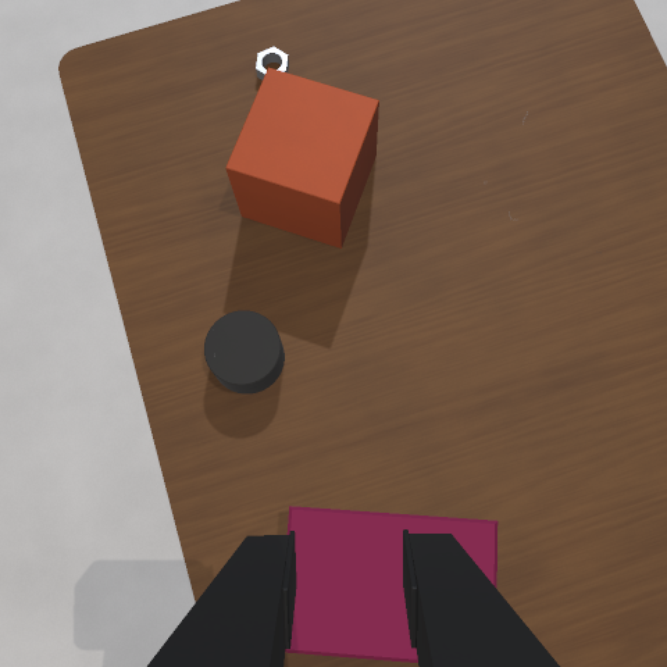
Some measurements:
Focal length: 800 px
Q1. how far to the block at (305, 156) from the fingertips
Give it in inches.
A1. 9.9 in

Q2. how far to the nut from the fingertips
Give it in inches.
A2. 13.7 in

Q3. how far to the block at (366, 578) from the fingertips
Give it in inches.
A3. 7.8 in

Q4. how far to the cylinder from the fingertips
Give it in inches.
A4. 9.4 in

Q5. how far to the surface at (321, 275) from the fingertips
Give it in inches.
A5. 10.8 in

Q6. how far to the surface at (45, 328) from the fingertips
Give it in inches.
A6. 11.9 in

